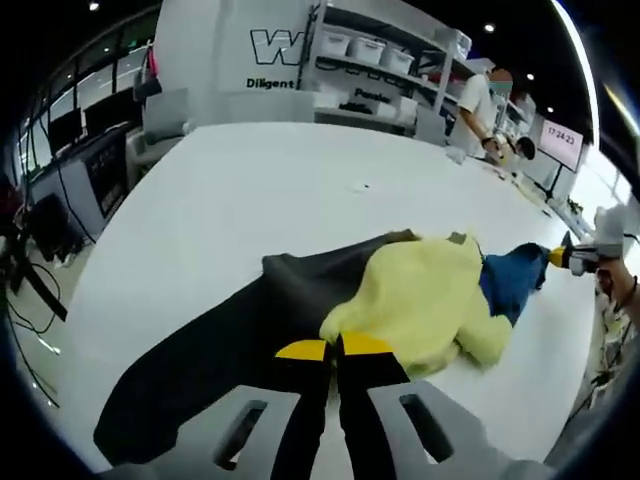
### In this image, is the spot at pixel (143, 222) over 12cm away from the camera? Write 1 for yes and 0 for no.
1

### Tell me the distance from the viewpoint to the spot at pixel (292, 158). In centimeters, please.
45.6cm

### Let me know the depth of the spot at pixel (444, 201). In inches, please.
16.6in

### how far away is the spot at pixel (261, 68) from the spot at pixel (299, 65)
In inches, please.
16.8in

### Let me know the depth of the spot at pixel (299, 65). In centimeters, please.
177.0cm

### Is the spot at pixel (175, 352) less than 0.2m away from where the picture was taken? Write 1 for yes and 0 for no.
1

